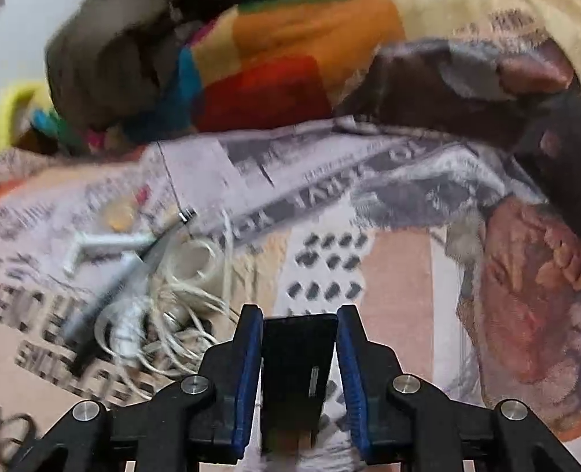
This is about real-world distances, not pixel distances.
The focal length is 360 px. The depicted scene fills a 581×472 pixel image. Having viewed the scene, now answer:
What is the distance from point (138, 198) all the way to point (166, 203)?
3.7cm

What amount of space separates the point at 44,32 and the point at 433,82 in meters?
1.546

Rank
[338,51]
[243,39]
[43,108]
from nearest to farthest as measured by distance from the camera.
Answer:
1. [338,51]
2. [243,39]
3. [43,108]

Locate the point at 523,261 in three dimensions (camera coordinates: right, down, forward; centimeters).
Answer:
(16.2, 1.9, 21.0)

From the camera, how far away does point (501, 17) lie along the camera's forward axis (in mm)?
261

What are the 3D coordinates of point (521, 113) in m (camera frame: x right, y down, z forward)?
(0.206, -0.108, 0.256)

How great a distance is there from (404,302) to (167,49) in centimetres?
37.7

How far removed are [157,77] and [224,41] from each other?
86 mm

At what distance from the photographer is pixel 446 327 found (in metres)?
0.162

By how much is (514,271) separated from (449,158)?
0.092m

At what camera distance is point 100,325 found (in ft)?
0.694

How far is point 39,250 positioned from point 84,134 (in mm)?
342

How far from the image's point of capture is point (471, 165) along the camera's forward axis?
0.747ft

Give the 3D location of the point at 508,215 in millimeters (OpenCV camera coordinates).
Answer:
(155, -14, 219)

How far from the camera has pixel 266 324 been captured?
0.371ft

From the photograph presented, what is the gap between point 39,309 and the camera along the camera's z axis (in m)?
0.243

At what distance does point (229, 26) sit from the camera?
35.4 centimetres

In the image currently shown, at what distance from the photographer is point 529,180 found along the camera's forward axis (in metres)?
0.263

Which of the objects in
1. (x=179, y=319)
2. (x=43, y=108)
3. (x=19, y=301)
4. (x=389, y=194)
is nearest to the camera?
(x=179, y=319)

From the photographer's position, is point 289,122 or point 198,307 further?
point 289,122

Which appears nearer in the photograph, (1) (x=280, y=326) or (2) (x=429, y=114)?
(1) (x=280, y=326)

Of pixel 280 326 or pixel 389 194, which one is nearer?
pixel 280 326

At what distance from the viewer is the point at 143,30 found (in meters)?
0.309
